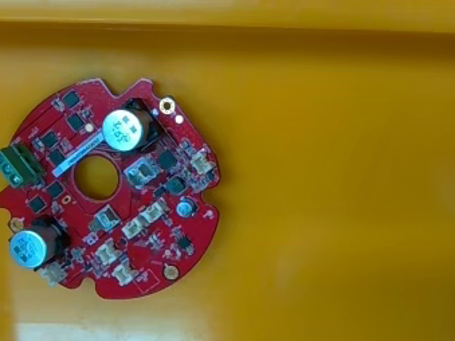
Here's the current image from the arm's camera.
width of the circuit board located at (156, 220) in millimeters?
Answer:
84 mm
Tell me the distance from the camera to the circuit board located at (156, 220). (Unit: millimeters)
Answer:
216 mm
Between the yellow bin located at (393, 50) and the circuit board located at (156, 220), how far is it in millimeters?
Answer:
117 mm
